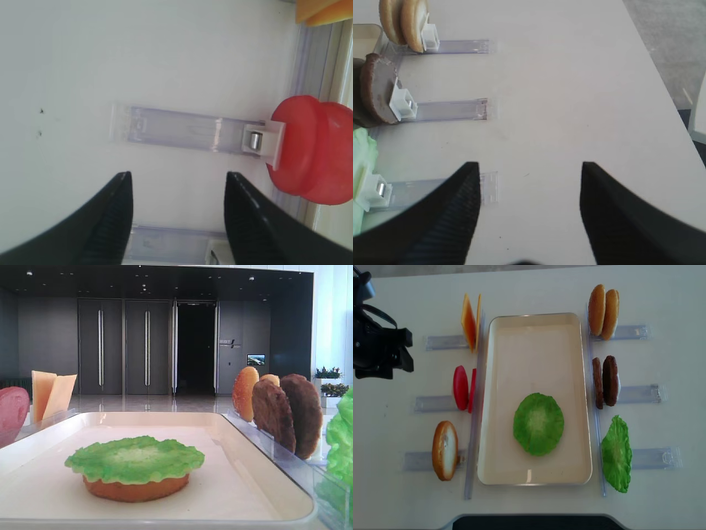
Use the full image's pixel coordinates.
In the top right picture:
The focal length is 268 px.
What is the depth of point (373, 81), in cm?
27.3
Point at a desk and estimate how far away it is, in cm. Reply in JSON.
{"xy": [562, 83], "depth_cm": 40.9}
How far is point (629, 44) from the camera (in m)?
0.478
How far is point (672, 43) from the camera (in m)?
1.606
